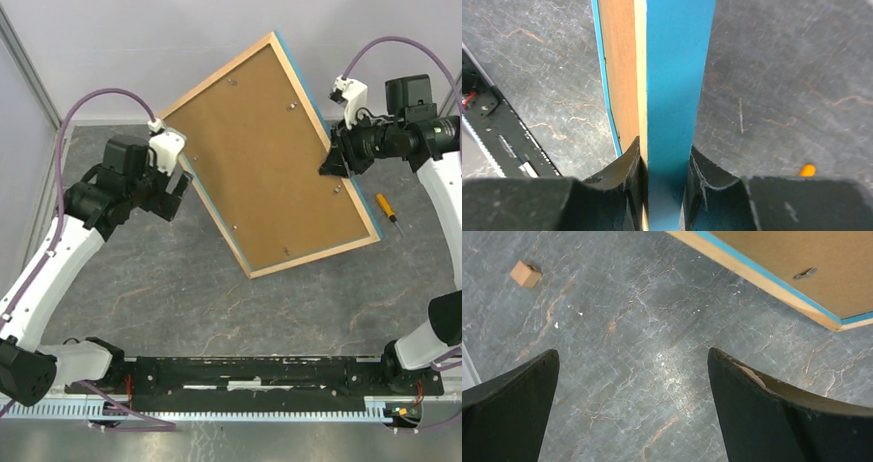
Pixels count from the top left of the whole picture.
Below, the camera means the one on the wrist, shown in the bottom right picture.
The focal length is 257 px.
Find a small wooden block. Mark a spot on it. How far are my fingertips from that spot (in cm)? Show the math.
Where the fingertips would meet: at (632, 355), depth ≈ 14.9 cm
Small wooden block: at (525, 273), depth ≈ 40.2 cm
Forward = object depth - fingertip depth = 40.2 - 14.9 = 25.3 cm
Right of the fingertips ≈ -17.2 cm
Down from the fingertips ≈ -9.6 cm
Total distance = sqrt(forward^2 + right^2 + down^2) = sqrt(25.3^2 + (-17.2)^2 + (-9.6)^2) = 32.1 cm
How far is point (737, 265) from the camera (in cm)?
23.3
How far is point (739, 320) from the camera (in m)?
0.354
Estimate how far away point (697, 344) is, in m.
0.373
